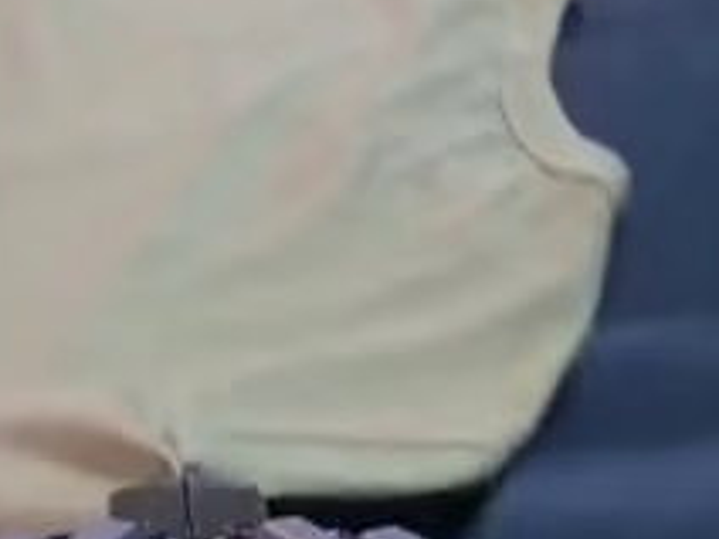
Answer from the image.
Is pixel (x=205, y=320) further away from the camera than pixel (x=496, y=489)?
Yep.
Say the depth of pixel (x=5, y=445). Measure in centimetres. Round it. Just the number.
30
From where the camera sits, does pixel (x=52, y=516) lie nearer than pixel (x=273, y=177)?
Yep.
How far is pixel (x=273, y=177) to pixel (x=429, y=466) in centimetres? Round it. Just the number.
15
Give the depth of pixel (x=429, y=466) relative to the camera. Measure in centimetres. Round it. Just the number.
30
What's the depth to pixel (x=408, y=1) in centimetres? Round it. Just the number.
49
